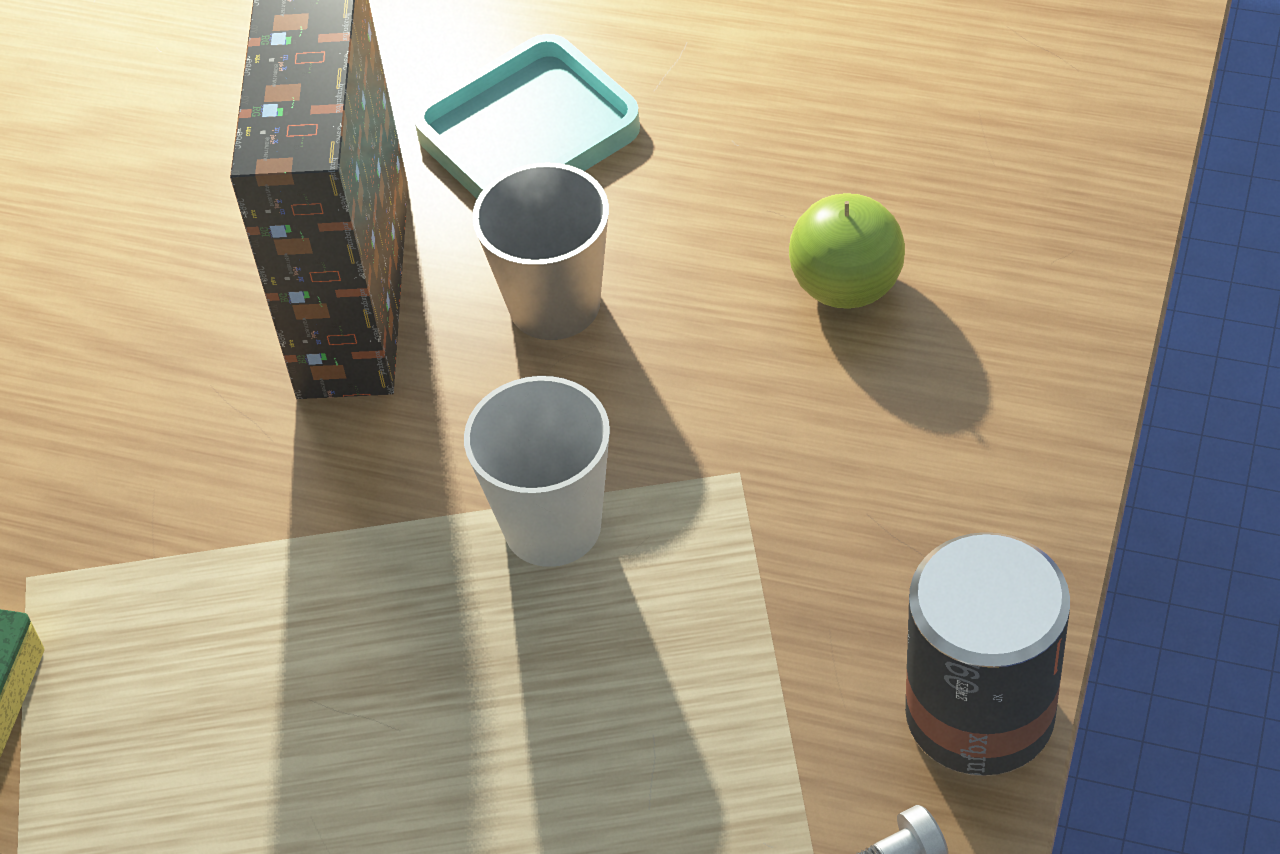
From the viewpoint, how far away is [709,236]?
140.9 centimetres

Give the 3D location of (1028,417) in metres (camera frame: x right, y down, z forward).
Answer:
(0.211, -0.005, 1.313)

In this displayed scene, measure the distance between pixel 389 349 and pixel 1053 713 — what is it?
1.390 ft

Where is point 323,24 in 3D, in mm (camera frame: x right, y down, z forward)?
(-167, -212, 1273)

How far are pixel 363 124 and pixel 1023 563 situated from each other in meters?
0.431

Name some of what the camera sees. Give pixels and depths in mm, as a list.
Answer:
- box (323, 192): 1221 mm
- tray (527, 114): 1475 mm

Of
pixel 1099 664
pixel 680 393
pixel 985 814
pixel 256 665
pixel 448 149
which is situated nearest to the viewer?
pixel 985 814

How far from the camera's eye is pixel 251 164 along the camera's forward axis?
121.5 cm

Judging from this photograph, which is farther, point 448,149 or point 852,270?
point 448,149

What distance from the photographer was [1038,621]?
110.5 centimetres

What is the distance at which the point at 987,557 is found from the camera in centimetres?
112.8

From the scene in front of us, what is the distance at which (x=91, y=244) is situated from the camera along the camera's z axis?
1439 millimetres

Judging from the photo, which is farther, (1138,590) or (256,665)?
(1138,590)

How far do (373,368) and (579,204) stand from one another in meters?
0.148

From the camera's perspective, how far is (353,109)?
4.142 ft

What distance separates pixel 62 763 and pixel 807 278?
0.475 metres

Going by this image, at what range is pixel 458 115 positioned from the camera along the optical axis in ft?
4.852

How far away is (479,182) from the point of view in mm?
1426
